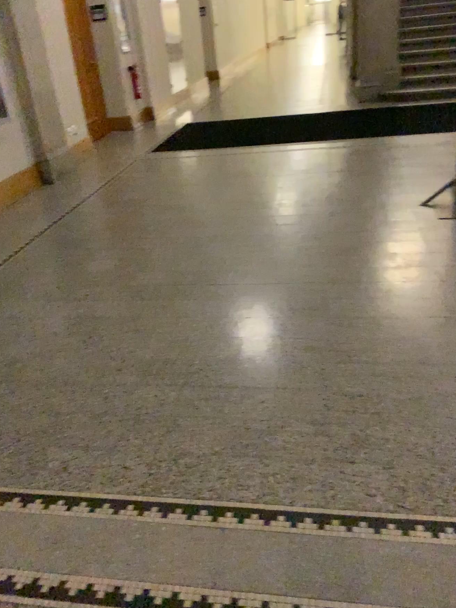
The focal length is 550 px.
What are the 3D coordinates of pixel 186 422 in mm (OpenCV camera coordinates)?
(-162, 458, 2139)

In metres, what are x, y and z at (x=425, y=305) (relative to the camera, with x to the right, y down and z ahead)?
(0.99, 0.01, 2.78)

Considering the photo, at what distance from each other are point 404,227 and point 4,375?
2688mm

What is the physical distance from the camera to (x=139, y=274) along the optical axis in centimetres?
344

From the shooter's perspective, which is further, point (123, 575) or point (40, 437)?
point (40, 437)

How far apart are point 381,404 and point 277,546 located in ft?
2.49

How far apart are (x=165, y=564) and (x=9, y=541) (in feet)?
1.66

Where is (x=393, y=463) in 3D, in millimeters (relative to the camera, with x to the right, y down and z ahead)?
(551, 531, 1847)

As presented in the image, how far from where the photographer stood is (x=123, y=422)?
2169 mm

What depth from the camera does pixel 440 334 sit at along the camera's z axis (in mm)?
2537

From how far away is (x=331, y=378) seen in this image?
2303 mm

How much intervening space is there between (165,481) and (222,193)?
3371 mm

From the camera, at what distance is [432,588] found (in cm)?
146

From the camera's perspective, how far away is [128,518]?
174 cm

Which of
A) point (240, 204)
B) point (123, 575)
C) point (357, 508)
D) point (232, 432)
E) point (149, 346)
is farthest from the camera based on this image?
point (240, 204)

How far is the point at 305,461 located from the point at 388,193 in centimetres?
306

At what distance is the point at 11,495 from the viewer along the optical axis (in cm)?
186

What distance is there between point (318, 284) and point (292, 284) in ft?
0.48

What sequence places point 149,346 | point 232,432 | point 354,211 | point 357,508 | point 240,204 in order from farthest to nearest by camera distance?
point 240,204 → point 354,211 → point 149,346 → point 232,432 → point 357,508

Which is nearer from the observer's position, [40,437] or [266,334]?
[40,437]

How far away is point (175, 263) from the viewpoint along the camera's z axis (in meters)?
3.54

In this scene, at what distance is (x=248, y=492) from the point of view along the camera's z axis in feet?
5.86

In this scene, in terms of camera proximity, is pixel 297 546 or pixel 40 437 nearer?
pixel 297 546
